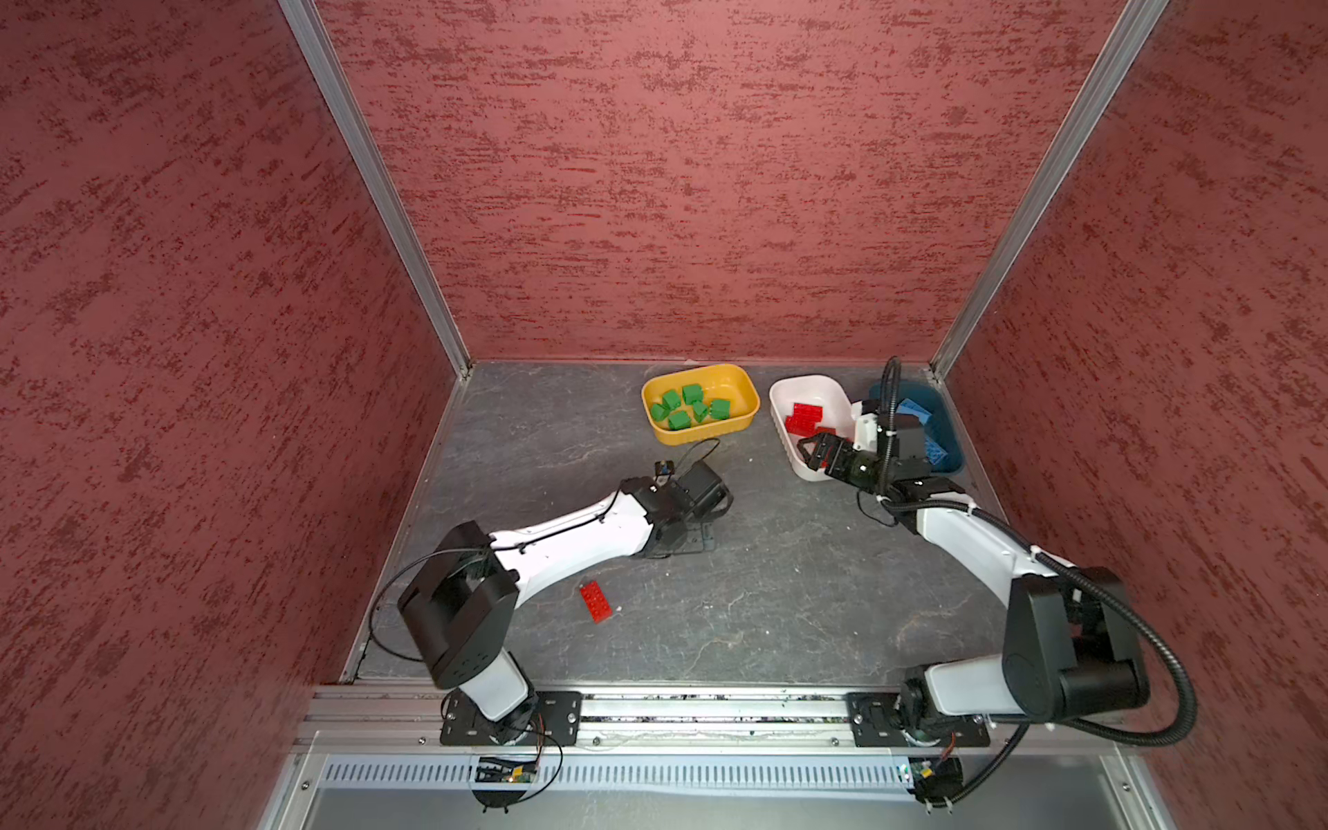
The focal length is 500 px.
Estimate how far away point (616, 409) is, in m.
1.155
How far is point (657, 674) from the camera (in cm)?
80.2
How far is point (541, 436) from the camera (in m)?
1.106
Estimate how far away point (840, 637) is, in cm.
84.2
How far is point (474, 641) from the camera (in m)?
0.442
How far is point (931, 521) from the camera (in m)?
0.619
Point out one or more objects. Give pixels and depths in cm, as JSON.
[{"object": "red lego brick long", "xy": [599, 607], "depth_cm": 85.3}]
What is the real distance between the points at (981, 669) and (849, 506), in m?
0.449
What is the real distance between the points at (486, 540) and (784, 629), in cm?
57.7
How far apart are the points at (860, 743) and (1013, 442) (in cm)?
64.9
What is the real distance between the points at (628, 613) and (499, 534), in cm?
45.1
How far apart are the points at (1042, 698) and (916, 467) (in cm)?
31.1
